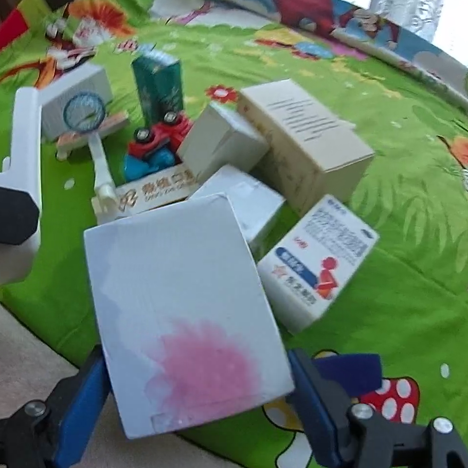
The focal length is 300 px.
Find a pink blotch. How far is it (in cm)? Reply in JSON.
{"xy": [205, 381], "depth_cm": 10.2}
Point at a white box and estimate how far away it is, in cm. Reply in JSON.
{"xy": [194, 351], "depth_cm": 10.5}
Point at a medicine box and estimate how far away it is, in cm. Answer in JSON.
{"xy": [315, 157], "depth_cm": 15.5}
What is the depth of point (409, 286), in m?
0.17
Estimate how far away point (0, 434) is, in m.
0.06
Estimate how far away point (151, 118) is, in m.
0.22
